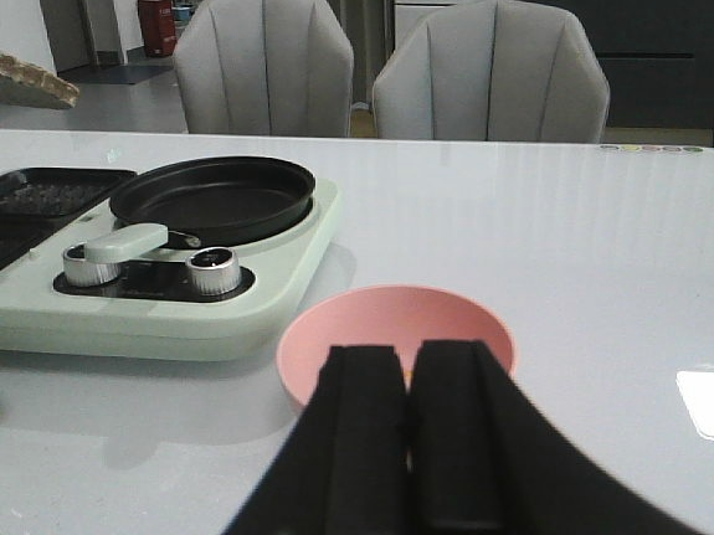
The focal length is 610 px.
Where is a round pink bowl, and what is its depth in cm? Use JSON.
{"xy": [401, 317], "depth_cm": 39.0}
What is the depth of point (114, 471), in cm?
33.7
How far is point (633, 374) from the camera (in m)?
0.404
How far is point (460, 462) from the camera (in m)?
0.085
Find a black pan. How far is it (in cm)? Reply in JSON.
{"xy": [230, 200], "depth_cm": 54.4}
